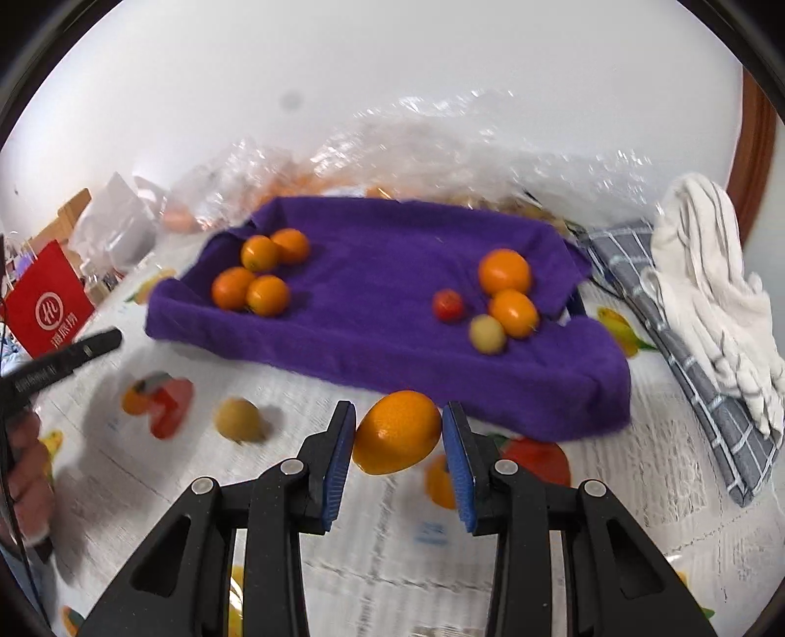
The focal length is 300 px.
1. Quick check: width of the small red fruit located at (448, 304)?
2.3 centimeters
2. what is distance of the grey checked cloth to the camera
24.6 centimeters
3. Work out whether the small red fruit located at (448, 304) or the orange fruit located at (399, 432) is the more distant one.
The small red fruit
